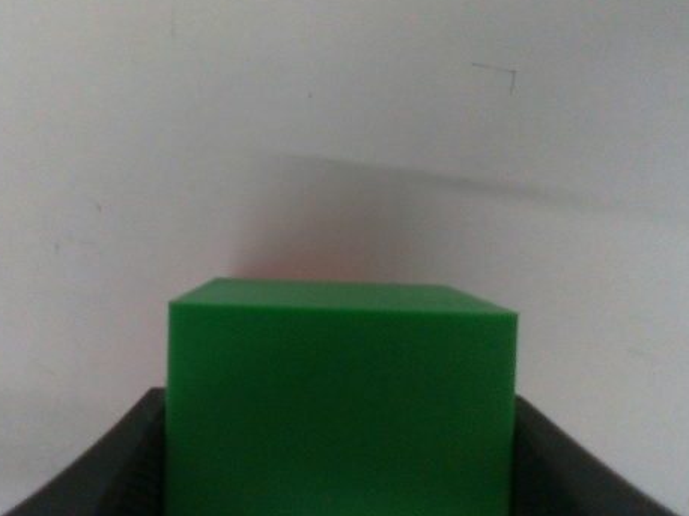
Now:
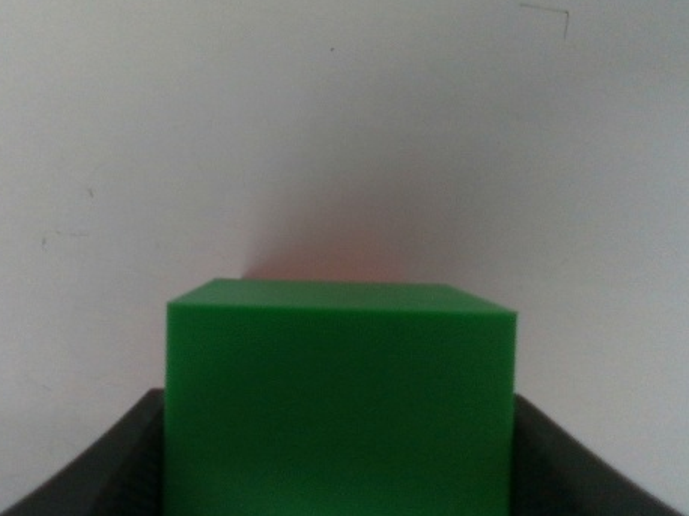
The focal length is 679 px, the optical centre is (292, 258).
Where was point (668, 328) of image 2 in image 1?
[593, 350]
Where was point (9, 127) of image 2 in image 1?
[33, 147]
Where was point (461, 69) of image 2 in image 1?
[420, 117]
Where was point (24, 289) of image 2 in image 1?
[37, 286]
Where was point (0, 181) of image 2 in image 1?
[23, 192]
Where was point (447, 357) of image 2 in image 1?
moved
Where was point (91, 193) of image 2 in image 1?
[98, 206]
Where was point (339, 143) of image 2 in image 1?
[313, 175]
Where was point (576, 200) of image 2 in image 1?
[516, 234]
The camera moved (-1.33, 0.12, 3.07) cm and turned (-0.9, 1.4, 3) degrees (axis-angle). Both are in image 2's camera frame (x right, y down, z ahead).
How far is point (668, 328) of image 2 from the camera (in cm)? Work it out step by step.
Same point in image 1: (593, 350)
Lens distortion: small
Without the rotation = (593, 350) rotated by (0.9, -1.4, -3) degrees = (577, 323)
Disparity in x = 577 - 668 = -91 px
Pixels from centre = 577 - 292 = 285 px
Depth = (focal length · move right - pixels from centre · move ahead) / disparity = (679 · (-1.33) - 285 · 3.07) / (-91) = (-903.07 - 874.95) / (-91) = -1778.02 / (-91) = 19.5 cm
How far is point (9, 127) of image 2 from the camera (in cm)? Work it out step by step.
Same point in image 1: (33, 147)
Lens distortion: small
Without the rotation = (33, 147) rotated by (0.9, -1.4, -3) degrees = (7, 149)
Disparity in y = 149 - 127 = 22 px
Pixels from centre = 149 - 258 = -109 px
Depth = (focal length · move down - pixels from centre · move ahead) / disparity = (679 · 0.12 - (-109) · 3.07) / 22 = (81.48 - (-334.63)) / 22 = 416.11 / 22 = 18.9 cm
